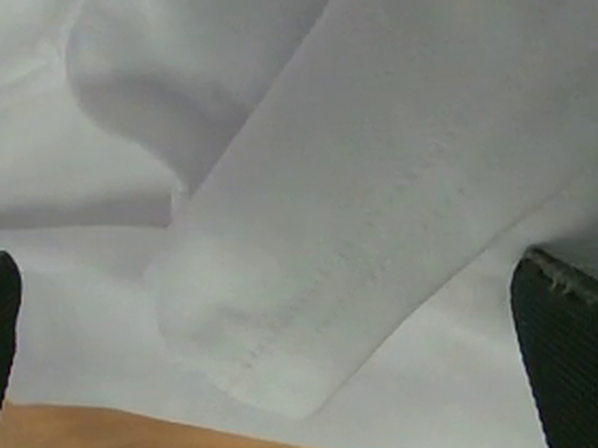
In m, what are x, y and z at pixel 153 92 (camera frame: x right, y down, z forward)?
(-0.034, -0.030, 0.188)

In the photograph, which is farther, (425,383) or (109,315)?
(109,315)

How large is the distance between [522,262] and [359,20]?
5.6cm

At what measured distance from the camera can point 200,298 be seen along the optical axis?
167 millimetres

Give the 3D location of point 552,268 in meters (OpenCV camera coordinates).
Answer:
(0.043, 0.007, 0.140)

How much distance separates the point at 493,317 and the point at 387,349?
3.8cm

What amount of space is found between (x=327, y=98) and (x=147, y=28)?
0.055 metres

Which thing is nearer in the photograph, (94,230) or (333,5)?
(333,5)

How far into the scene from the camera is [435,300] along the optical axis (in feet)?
0.595

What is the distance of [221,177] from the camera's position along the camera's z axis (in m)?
0.156

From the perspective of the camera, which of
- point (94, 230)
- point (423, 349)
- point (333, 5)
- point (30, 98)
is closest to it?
point (333, 5)

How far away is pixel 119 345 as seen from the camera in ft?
0.976

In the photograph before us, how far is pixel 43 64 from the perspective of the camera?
0.685ft

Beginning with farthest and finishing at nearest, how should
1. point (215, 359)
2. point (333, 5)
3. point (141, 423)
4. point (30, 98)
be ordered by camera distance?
point (141, 423) > point (30, 98) > point (215, 359) > point (333, 5)

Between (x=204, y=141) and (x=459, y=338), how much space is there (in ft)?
0.237

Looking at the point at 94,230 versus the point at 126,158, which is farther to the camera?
the point at 94,230

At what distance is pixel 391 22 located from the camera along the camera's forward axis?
12.9 cm

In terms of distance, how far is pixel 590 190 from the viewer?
0.139 m

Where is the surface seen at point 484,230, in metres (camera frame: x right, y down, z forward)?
(0.032, 0.001, 0.145)

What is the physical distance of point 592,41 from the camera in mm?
118

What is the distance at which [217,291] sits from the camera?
16.5cm
